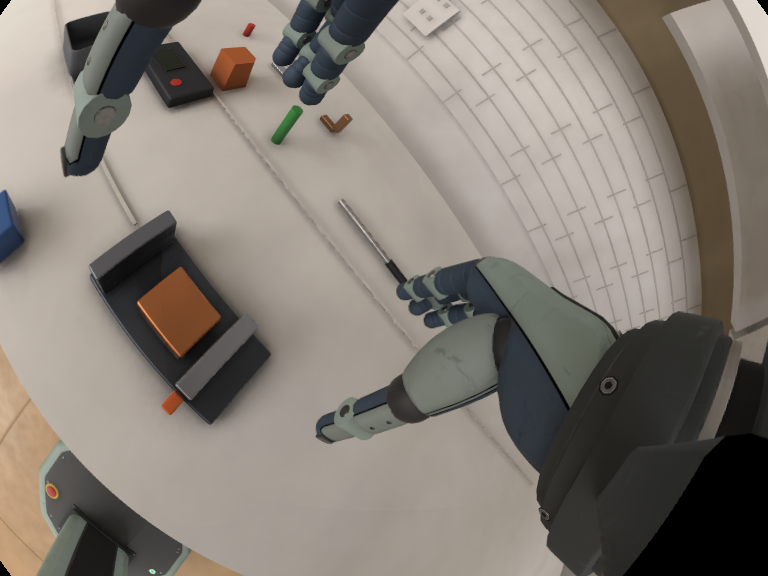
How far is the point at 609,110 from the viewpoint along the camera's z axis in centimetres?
60.0

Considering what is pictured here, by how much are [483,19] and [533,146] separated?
0.494 metres

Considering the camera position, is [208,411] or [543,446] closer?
[543,446]

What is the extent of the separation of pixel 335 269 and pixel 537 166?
90.2cm

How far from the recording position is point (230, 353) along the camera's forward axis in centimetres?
18.6

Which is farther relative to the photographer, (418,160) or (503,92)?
(418,160)

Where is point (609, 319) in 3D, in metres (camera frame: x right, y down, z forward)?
(1.060, 0.148, 1.036)

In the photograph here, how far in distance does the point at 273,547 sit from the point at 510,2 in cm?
134.0

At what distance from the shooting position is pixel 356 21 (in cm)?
6.2

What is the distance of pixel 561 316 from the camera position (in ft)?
0.204

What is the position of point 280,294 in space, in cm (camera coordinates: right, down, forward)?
(-10.8, 0.7, 28.2)

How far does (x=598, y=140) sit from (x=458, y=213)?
649 millimetres

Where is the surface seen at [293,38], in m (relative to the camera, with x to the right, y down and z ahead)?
(-0.041, -0.112, 0.088)

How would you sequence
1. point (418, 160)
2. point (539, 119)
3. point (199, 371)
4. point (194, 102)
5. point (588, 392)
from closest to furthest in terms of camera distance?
1. point (588, 392)
2. point (199, 371)
3. point (194, 102)
4. point (539, 119)
5. point (418, 160)

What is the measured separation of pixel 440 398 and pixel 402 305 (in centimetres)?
32.6

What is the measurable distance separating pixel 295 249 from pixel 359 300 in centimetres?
10.2

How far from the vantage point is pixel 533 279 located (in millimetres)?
88

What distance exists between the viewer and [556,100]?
0.680 metres

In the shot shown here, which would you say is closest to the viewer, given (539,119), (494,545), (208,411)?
(208,411)

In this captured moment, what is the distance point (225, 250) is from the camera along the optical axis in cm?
25.2

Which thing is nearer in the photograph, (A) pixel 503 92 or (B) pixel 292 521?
(B) pixel 292 521

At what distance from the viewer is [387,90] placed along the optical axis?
36.66 inches

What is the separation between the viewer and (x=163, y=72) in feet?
0.682
